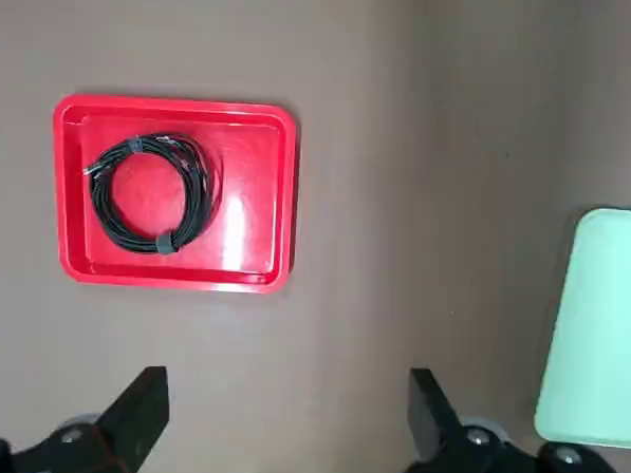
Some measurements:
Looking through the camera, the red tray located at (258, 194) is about 61 centimeters away.
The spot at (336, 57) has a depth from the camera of 57 centimeters.
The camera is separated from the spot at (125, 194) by 61 centimeters.
